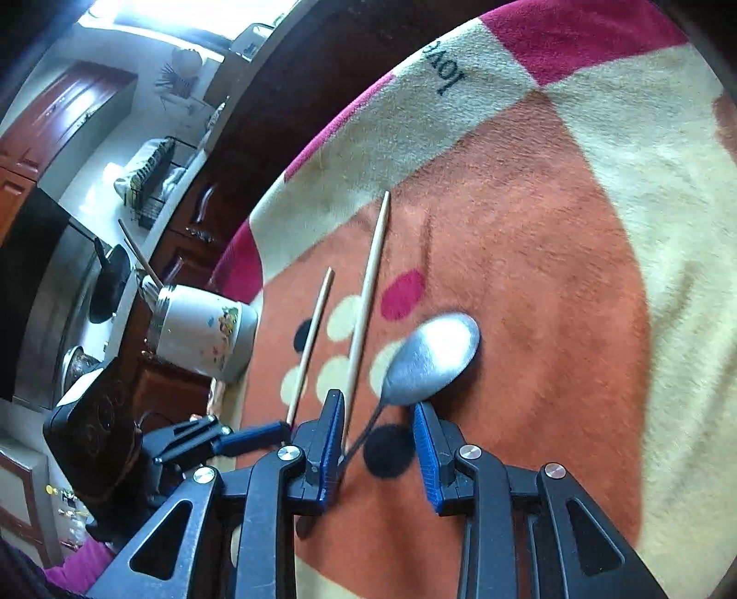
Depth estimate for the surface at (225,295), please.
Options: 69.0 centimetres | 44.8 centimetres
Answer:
44.8 centimetres
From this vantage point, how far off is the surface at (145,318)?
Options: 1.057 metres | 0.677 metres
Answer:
0.677 metres
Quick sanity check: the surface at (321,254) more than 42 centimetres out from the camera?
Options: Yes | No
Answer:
No
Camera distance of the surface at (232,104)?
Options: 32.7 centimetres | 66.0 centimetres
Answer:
66.0 centimetres
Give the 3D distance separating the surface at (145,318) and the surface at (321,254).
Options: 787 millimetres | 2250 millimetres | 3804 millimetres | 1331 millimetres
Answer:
787 millimetres
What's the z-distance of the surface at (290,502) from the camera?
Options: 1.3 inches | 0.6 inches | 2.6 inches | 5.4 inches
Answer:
2.6 inches
